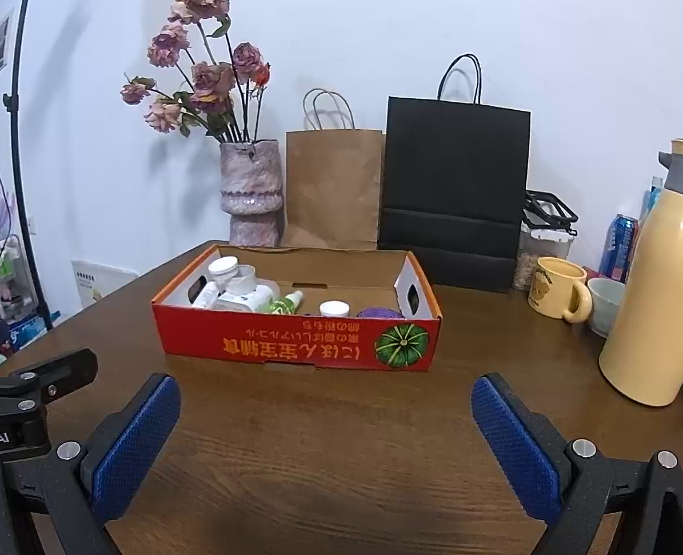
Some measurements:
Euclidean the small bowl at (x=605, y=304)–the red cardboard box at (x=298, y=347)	17.6 inches
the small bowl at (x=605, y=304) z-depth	16.4 inches
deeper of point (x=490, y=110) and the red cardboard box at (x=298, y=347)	point (x=490, y=110)
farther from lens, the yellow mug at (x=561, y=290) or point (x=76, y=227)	point (x=76, y=227)
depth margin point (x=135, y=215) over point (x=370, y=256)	13.3 inches
